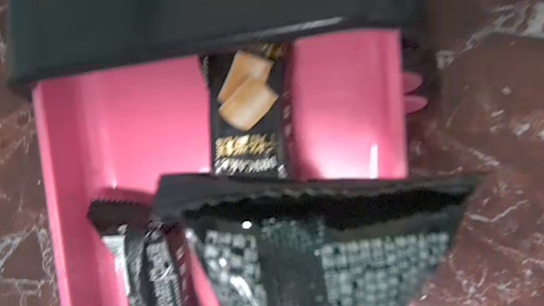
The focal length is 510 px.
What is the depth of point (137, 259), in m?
0.247
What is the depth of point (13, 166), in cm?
44.1
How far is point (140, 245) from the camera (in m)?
0.247
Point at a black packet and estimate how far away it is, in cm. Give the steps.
Pixel: (247, 73)
Edge pixels: (210, 112), (288, 111)
Span in the image = sqrt((288 - 210)**2 + (112 - 111)**2) = 78 px
Physical span ~ 3.8 cm
Distance = focal length * physical span / span in the image = 510 * 3.8 / 78 = 24.8 cm
